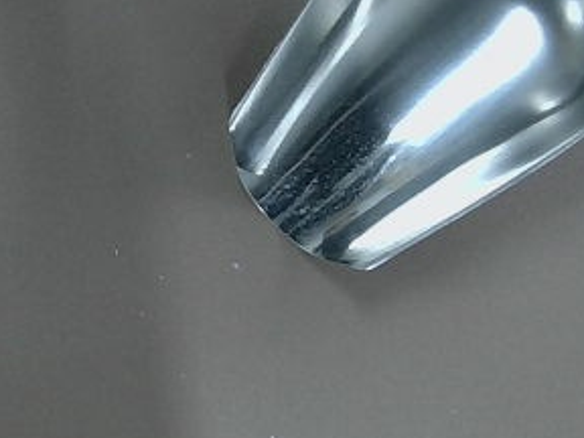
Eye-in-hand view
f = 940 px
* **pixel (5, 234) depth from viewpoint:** 335 millimeters
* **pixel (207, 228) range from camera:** 336 millimeters
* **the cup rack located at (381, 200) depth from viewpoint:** no cup rack in view
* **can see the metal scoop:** 1
